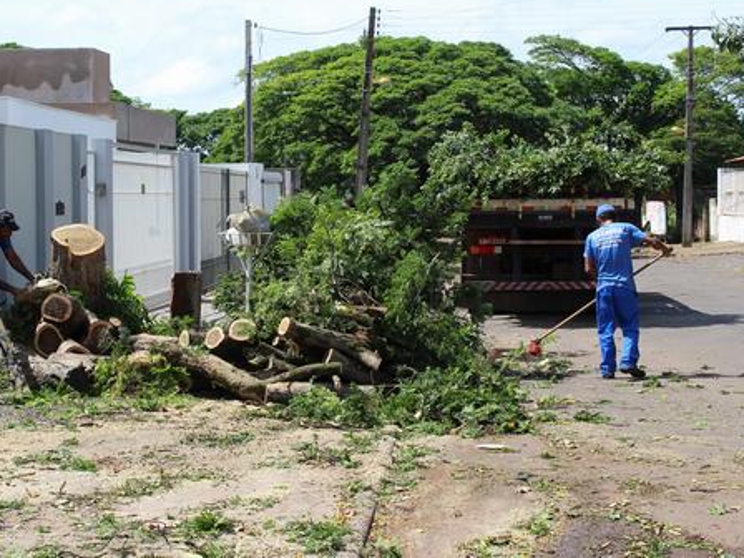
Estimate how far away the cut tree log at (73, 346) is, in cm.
1134.4
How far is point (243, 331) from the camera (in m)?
10.922
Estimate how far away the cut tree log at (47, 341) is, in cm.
1170.3
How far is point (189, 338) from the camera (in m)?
11.234
